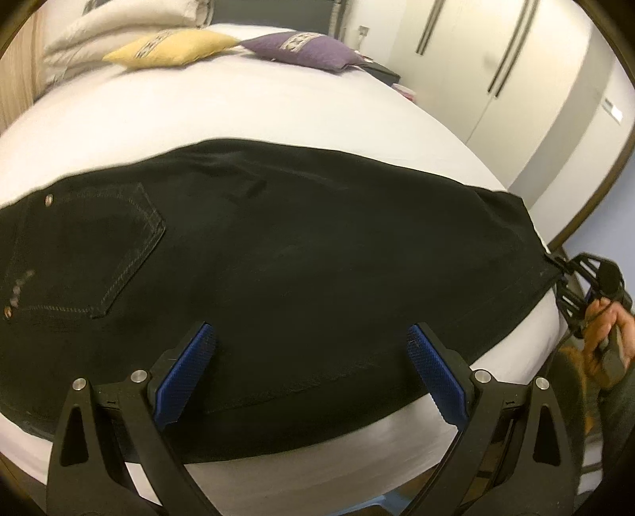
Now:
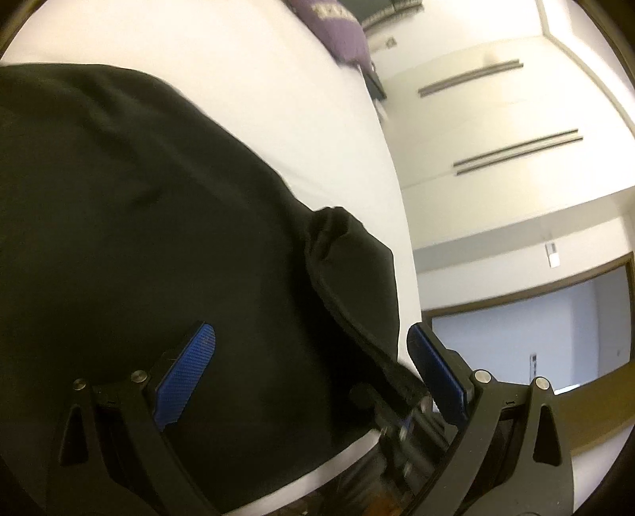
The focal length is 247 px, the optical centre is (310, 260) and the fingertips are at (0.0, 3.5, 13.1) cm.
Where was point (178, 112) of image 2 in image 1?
[253, 147]
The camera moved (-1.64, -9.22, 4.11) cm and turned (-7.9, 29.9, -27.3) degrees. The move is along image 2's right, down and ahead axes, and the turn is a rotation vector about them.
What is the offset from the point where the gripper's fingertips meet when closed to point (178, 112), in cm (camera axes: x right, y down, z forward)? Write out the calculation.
Match in image 1: (253, 147)
Lens distortion: too large to triangulate
Estimated depth ~ 11.2 cm
Right of the camera ~ -7.8 cm
Down from the camera ~ -8.8 cm
From the fingertips = (right, down, depth) - fingertips = (-7.8, -8.8, 11.2) - (0.0, 3.5, 13.1) = (-7.8, -12.3, -1.9) cm
Between the fingers? no
